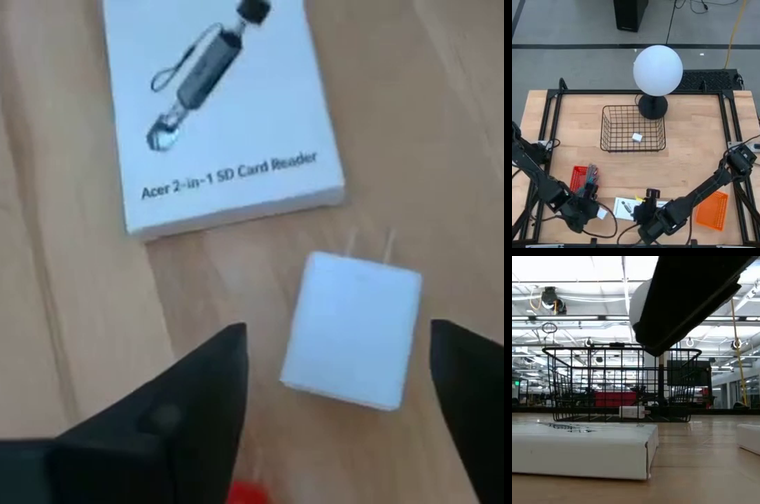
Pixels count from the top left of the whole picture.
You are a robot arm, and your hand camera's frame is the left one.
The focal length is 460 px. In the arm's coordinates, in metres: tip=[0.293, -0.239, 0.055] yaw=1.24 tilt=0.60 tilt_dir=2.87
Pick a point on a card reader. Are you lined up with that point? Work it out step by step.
Card reader: pixel (220, 112)
Spot straight below the gripper: (331, 342)
Offset right in the image ≈ -0.040 m
Offset up in the image ≈ 0.087 m
Image right, in the arm's axes = (cos(yaw), sin(yaw)) = (cos(1.24), sin(1.24)) = (0.325, 0.946)
Image up, in the arm's axes = (-sin(yaw), cos(yaw)) = (-0.946, 0.325)
Move = offset right × image right + offset up × image up = -0.040 × (0.325, 0.946) + 0.087 × (-0.946, 0.325) = (-0.095, -0.010) m
New position = tip + move = (0.293, -0.239) + (-0.095, -0.010) = (0.198, -0.249) m
Distance to move = √((-0.095)² + (-0.010)²) = 0.096 m
Lined up (within 0.02 m)? 0.096 ≥ 0.02, so no
